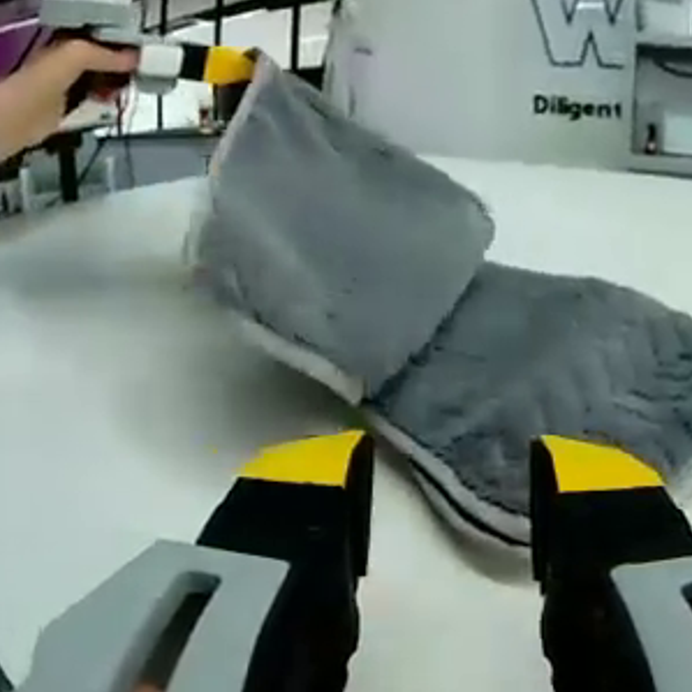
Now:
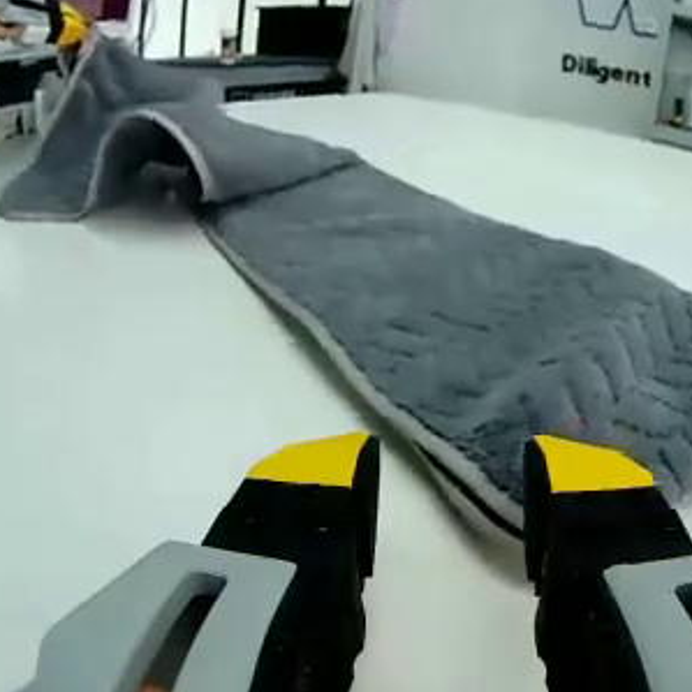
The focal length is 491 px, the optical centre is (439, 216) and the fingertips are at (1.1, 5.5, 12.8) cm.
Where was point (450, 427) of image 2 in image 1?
[437, 435]
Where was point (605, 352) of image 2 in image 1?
[582, 370]
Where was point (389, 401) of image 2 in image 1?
[382, 419]
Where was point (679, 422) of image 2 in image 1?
[650, 432]
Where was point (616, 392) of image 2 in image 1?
[588, 405]
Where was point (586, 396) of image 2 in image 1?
[557, 410]
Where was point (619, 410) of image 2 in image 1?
[589, 421]
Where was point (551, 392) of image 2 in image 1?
[525, 407]
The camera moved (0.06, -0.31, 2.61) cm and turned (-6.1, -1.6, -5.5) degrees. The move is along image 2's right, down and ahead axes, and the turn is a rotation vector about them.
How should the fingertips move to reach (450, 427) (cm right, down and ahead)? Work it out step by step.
Same point in image 1: (437, 435)
Lens distortion: too large to triangulate
Estimated depth: about 13.9 cm
Right of the camera: about 0.3 cm
Down from the camera: about 6.4 cm
From the fingertips = (right, down, depth) - fingertips = (0.3, 6.4, 13.9) - (1.1, 5.5, 12.8) = (-0.8, 0.9, 1.1) cm
Is that point where the fingertips would close? maybe
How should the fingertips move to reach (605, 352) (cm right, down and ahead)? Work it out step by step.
Same point in image 1: (582, 370)
Lens distortion: too large to triangulate
Estimated depth: about 17.3 cm
Right of the camera: about 6.3 cm
Down from the camera: about 5.2 cm
From the fingertips = (right, down, depth) - fingertips = (6.3, 5.2, 17.3) - (1.1, 5.5, 12.8) = (5.2, -0.3, 4.5) cm
Is that point where the fingertips would close? no
